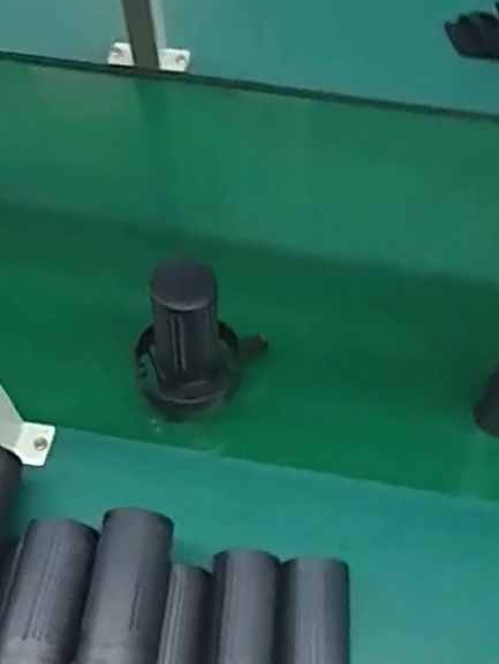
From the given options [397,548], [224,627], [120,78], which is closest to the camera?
[224,627]

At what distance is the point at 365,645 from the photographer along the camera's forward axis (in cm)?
60.0

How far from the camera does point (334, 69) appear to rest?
55.82 inches

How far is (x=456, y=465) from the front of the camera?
717 mm

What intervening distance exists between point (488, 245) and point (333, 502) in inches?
19.12

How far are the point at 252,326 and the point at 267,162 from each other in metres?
0.376

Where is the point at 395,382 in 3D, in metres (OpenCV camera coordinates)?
(0.148, 0.051, 0.755)

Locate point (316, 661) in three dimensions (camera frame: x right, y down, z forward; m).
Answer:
(0.049, 0.242, 0.538)

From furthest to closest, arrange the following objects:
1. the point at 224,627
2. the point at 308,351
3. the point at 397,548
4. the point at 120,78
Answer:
the point at 120,78, the point at 308,351, the point at 397,548, the point at 224,627

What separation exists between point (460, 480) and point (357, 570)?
5.93 inches

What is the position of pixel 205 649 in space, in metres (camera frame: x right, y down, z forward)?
(-0.033, 0.236, 0.546)

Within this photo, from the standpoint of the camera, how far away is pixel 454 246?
3.313 feet

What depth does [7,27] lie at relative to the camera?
5.036 ft

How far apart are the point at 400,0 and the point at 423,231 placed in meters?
0.543

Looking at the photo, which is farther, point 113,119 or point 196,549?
point 113,119

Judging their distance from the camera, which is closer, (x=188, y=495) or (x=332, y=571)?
(x=332, y=571)

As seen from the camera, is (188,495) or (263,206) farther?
(263,206)

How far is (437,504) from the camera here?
64.8cm

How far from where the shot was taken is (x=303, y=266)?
78.7 centimetres

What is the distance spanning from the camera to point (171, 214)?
1087mm

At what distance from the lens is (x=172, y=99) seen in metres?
1.024

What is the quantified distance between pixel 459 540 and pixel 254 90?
2.128ft

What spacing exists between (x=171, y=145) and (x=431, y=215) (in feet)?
1.208
